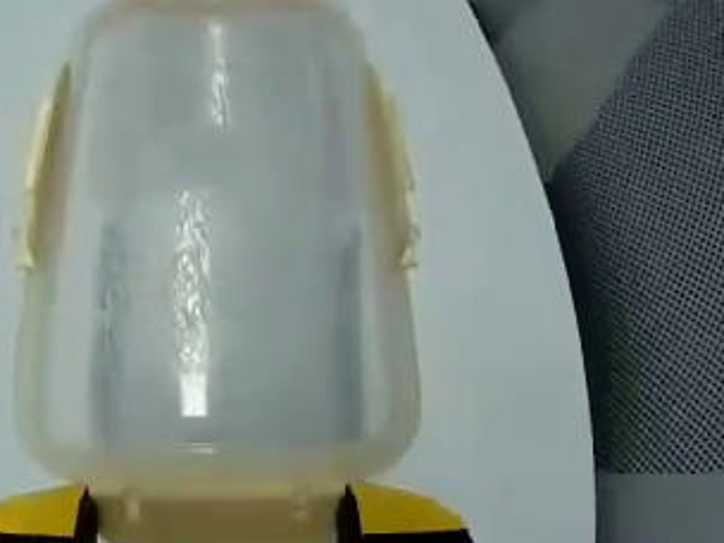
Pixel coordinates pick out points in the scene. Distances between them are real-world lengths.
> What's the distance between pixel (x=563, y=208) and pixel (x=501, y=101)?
About 0.079 m.
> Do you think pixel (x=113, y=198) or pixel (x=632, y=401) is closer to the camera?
Pixel (x=113, y=198), by the look of it.
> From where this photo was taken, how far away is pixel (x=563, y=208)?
It's roughly 0.313 m from the lens.
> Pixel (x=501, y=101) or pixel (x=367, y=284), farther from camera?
Pixel (x=501, y=101).
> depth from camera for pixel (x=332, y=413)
It's about 0.185 m away.
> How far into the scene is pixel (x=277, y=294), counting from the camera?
Approximately 0.195 m.
